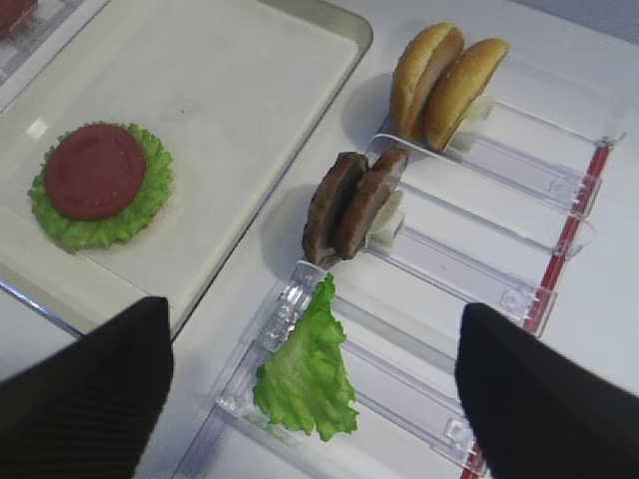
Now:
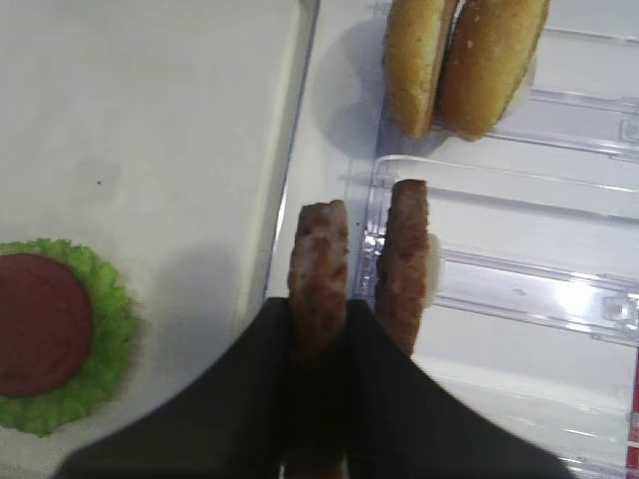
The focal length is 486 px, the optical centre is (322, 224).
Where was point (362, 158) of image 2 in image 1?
[364, 151]
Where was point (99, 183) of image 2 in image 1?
[182, 111]
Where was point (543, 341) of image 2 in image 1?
[451, 311]
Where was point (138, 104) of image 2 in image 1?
[227, 73]
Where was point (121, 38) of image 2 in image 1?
[233, 33]
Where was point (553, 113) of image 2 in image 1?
[506, 164]
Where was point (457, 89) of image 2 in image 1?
[434, 101]
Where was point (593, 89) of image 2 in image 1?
[539, 157]
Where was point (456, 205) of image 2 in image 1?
[419, 201]
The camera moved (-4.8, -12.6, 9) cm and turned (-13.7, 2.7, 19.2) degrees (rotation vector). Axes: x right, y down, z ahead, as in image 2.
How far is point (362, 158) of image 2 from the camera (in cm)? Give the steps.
Same point in image 1: (364, 151)
Lens distortion: small
With the camera's turn undone = (364, 151) rotated by (13.7, -2.7, -19.2) degrees = (295, 21)
Disparity in y = 21 - 158 = -137 px
Pixels from centre = 21 - 224 = -203 px
Depth = (focal length × move down - pixels from centre × move ahead) / disparity = (486 × (-12.6) - (-203) × 9) / (-137) = (-6123.6 - (-1827)) / (-137) = -4296.6 / (-137) = 31.4 cm
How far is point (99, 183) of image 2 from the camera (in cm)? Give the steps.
Same point in image 1: (182, 111)
Lens distortion: small
With the camera's turn undone = (182, 111) rotated by (13.7, -2.7, -19.2) degrees = (92, 42)
Disparity in y = 42 - 183 = -141 px
Pixels from centre = 42 - 224 = -182 px
Depth = (focal length × move down - pixels from centre × move ahead) / disparity = (486 × (-12.6) - (-182) × 9) / (-141) = (-6123.6 - (-1638)) / (-141) = -4485.6 / (-141) = 31.8 cm
